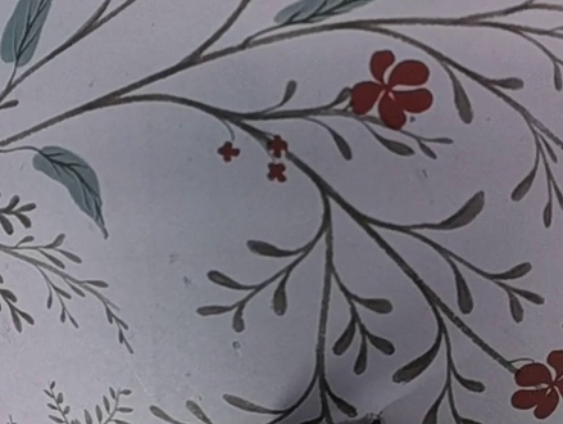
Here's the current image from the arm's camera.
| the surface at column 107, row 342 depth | 0.10 meters. |
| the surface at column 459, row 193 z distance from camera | 0.08 meters. |
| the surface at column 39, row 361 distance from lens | 0.10 meters. |
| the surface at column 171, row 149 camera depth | 0.09 meters. |
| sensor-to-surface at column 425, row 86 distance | 0.08 meters. |
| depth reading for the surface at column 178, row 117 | 0.09 meters. |
